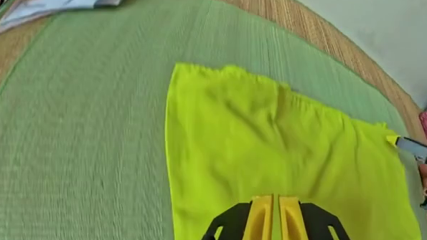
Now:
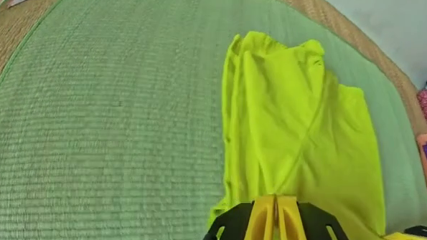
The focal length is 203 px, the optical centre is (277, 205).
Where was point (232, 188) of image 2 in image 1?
out of view
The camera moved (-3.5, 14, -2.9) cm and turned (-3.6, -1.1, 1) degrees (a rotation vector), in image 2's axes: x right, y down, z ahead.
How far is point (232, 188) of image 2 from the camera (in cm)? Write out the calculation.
Match in image 1: out of view, so can't triangulate
Depth by eye ≈ 24.6 cm
